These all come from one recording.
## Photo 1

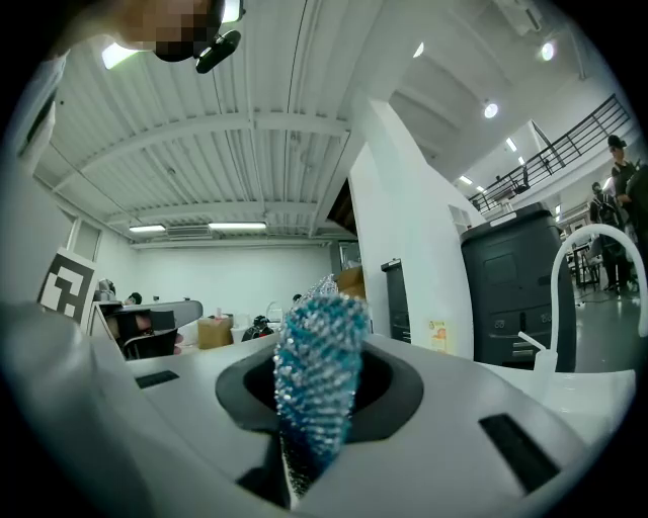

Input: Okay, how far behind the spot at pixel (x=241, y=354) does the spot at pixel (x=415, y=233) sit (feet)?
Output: 1.9
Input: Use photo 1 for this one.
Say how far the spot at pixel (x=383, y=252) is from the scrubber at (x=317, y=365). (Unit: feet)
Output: 4.9
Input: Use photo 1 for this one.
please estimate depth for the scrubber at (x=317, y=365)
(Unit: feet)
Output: 0.2
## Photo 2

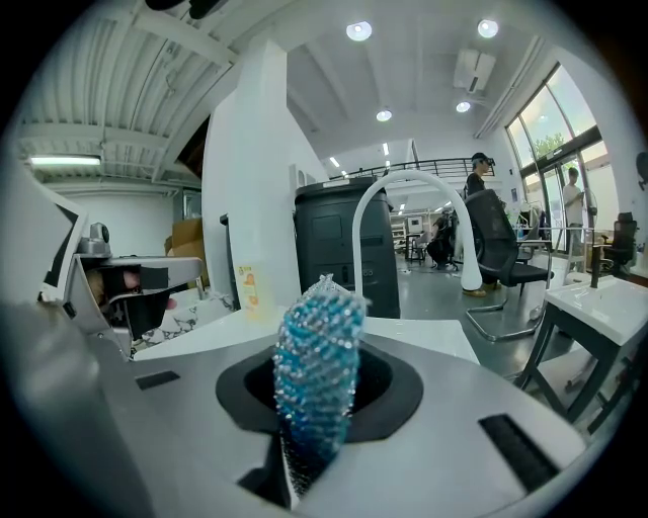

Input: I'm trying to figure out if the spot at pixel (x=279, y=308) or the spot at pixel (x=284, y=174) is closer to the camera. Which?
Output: spot at pixel (x=279, y=308)
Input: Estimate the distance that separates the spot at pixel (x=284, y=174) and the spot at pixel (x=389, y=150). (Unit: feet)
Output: 18.1
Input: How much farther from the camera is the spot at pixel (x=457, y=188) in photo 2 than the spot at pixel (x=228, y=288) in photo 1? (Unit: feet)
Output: 1.6
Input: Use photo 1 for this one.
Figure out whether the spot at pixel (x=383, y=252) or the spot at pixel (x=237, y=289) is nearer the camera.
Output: spot at pixel (x=383, y=252)
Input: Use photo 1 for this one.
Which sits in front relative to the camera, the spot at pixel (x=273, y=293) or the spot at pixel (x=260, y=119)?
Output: spot at pixel (x=260, y=119)
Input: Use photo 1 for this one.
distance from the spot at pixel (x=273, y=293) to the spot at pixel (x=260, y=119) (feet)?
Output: 10.8
